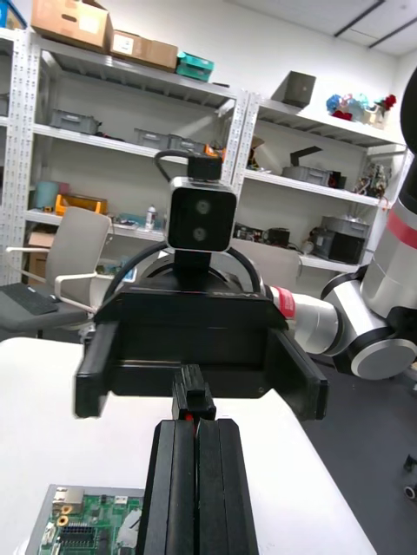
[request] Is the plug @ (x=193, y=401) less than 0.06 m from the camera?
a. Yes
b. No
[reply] b
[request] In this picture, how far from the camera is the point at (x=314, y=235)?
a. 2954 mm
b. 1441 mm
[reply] a
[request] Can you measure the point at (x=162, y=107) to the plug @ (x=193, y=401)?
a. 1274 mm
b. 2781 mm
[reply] b
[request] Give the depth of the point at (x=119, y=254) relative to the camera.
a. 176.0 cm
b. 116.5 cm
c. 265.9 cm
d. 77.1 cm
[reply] c
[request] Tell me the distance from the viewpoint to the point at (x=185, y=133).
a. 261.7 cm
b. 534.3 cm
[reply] a
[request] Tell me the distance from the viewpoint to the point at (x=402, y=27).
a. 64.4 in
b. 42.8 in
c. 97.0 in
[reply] c
